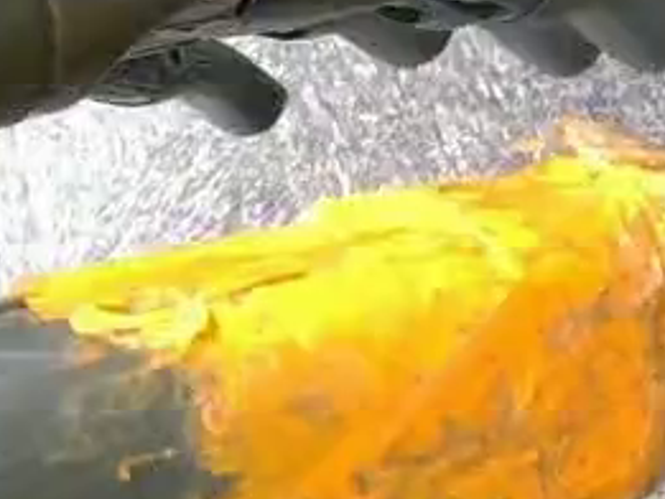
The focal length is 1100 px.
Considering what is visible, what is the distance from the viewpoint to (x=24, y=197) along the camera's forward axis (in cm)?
120.9

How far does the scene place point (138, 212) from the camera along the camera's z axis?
1051mm

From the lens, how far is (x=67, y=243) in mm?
1134

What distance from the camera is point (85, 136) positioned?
44.95 inches

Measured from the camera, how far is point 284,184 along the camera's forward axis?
910 millimetres

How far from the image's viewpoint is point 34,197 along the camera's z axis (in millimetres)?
1192

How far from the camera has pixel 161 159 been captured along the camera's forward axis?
1.036 metres
